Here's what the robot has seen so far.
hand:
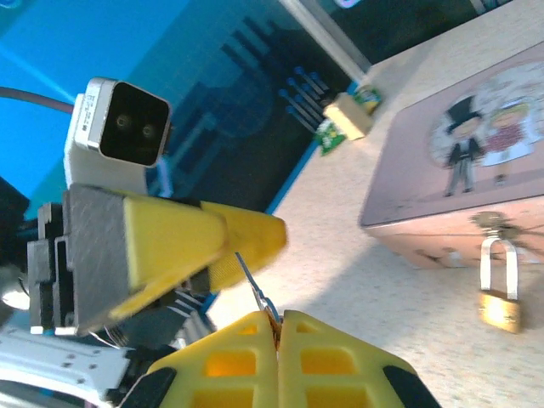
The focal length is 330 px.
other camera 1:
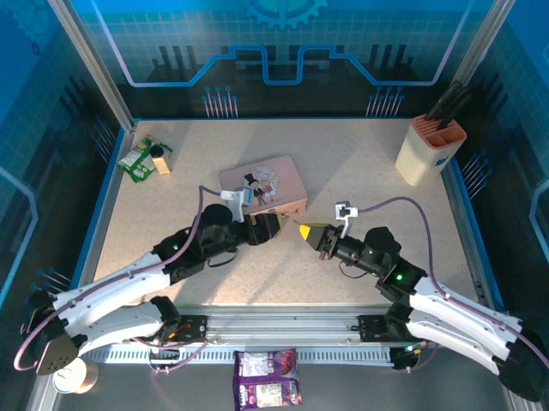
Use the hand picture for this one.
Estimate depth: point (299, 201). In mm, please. 682
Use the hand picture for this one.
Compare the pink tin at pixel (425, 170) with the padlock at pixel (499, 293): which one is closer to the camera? padlock
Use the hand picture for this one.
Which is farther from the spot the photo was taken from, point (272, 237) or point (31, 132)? point (31, 132)
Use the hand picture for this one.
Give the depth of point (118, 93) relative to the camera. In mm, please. 175
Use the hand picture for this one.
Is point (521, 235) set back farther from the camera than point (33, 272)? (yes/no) Yes
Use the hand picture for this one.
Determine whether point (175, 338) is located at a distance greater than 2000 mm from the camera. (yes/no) No
